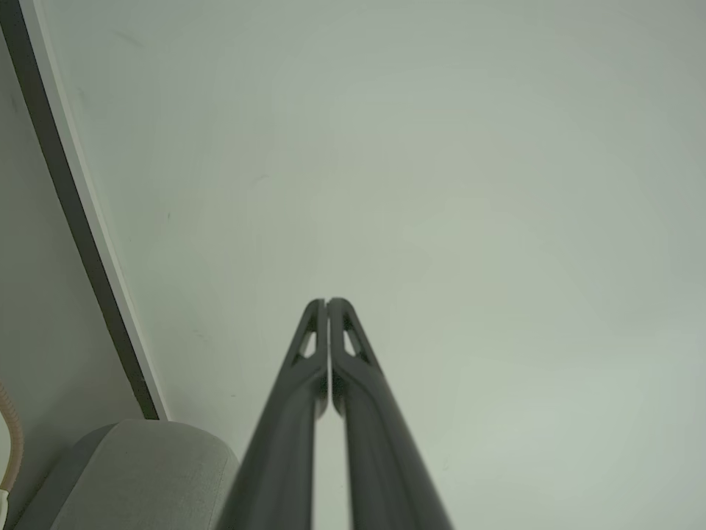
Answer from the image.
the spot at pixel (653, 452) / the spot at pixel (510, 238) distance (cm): 87.9
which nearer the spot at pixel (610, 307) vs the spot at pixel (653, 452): spot at pixel (610, 307)
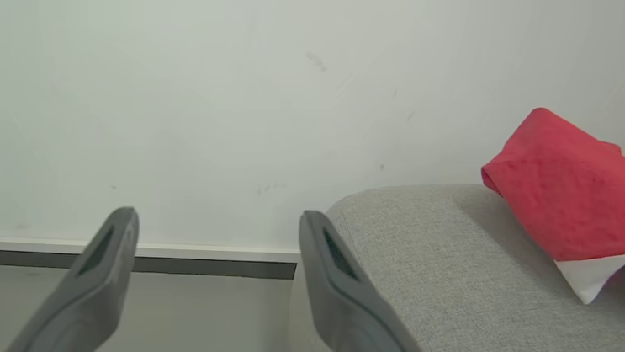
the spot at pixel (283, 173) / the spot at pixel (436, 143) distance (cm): 26.2
